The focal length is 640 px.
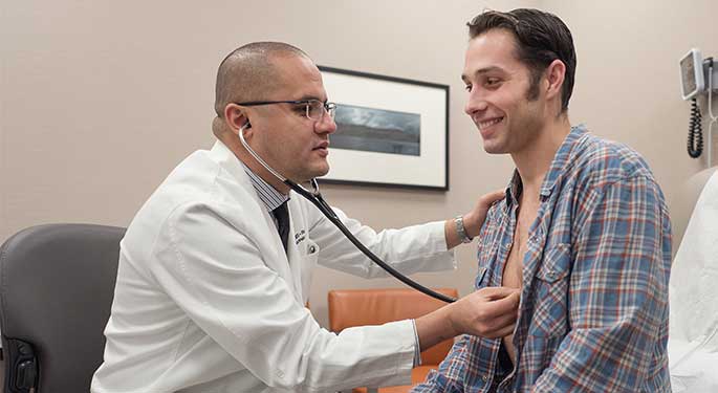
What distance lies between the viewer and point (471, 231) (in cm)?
182

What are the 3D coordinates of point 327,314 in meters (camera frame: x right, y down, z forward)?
(-0.14, 0.51, 2.79)

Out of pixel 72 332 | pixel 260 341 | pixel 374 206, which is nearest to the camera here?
pixel 260 341

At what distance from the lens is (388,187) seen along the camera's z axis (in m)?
2.92

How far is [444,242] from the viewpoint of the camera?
187cm

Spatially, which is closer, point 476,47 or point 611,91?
point 476,47

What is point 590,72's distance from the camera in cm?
305

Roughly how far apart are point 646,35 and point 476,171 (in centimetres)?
96

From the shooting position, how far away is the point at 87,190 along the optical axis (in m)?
2.39

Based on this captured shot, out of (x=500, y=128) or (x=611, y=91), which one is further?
(x=611, y=91)

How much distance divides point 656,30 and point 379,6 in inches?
47.5

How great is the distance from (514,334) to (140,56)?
193cm

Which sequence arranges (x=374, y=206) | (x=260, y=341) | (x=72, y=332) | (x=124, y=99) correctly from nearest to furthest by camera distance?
(x=260, y=341) → (x=72, y=332) → (x=124, y=99) → (x=374, y=206)

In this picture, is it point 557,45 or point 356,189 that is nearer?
point 557,45

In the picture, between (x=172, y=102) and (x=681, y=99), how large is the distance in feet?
6.70

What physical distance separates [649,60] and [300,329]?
7.23 feet

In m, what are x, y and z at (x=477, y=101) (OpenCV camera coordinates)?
(0.24, -0.19, 1.29)

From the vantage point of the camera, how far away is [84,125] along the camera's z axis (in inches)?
94.4

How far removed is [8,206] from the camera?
227 centimetres

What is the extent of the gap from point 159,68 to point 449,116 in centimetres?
135

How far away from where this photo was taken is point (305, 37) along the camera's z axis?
279cm

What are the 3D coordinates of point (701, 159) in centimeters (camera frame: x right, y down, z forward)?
(135, -14, 254)

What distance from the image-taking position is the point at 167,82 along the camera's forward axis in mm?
2535
